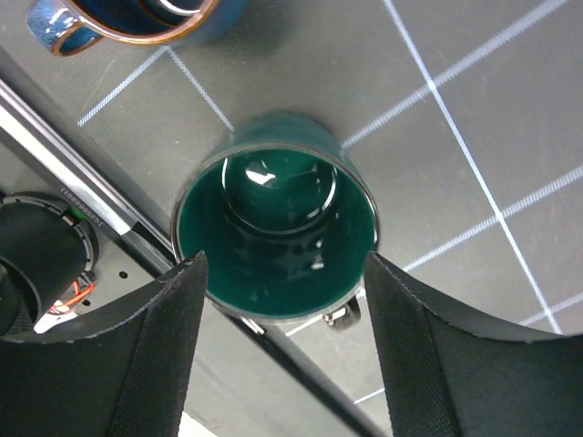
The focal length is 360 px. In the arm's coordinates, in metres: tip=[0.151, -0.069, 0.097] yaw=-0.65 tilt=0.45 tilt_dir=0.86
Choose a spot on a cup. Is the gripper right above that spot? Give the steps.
Cup: at (67, 26)
Where the gripper would land: (281, 191)
Offset right in the picture ≈ -0.079 m
Offset up in the picture ≈ 0.088 m
Picture right, in the arm's axes = (cos(yaw), sin(yaw)) = (cos(-0.65), sin(-0.65)) = (0.796, -0.605)
Picture up, in the arm's axes = (-sin(yaw), cos(yaw)) = (0.605, 0.796)
Move = offset right × picture right + offset up × picture up = -0.079 × (0.796, -0.605) + 0.088 × (0.605, 0.796) = (-0.010, 0.118) m
Target = tip + move = (0.151, -0.069) + (-0.010, 0.118) = (0.141, 0.049) m
Length of the move = √((-0.010)² + 0.118²) = 0.118 m
Lined up (within 0.02 m)? 0.118 ≥ 0.02, so no
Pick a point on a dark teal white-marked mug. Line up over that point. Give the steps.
Dark teal white-marked mug: at (278, 208)
Where the gripper would land: (281, 191)
Offset right in the picture ≈ -0.002 m
Offset up in the picture ≈ -0.012 m
Picture right, in the arm's axes = (cos(yaw), sin(yaw)) = (cos(-0.65), sin(-0.65)) = (0.796, -0.605)
Picture up, in the arm's axes = (-sin(yaw), cos(yaw)) = (0.605, 0.796)
Move = offset right × picture right + offset up × picture up = -0.002 × (0.796, -0.605) + (-0.012) × (0.605, 0.796) = (-0.009, -0.008) m
Target = tip + move = (0.151, -0.069) + (-0.009, -0.008) = (0.142, -0.077) m
Length of the move = √((-0.009)² + (-0.008)²) = 0.012 m
Lined up before moving (within 0.02 m)? 0.012 < 0.02, so yes
